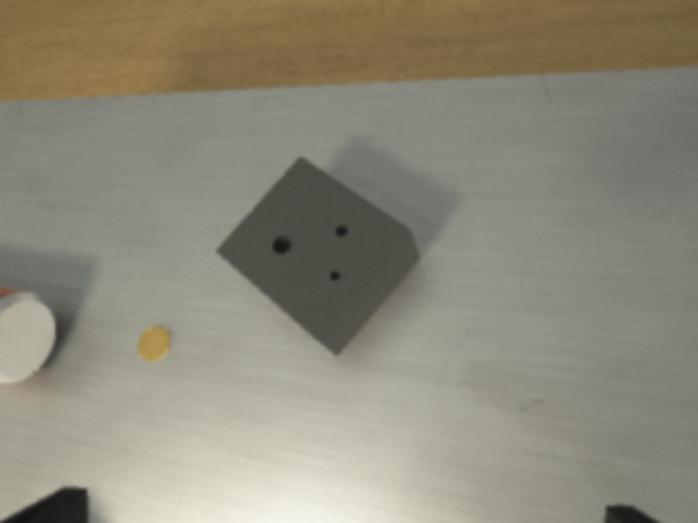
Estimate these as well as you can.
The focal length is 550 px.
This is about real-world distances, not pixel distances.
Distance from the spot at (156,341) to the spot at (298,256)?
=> ~11 centimeters
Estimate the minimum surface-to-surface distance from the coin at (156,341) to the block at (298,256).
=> ~6 centimeters
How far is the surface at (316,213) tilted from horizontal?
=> ~0 degrees
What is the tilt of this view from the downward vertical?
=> ~27 degrees
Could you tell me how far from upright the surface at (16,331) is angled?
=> ~0 degrees
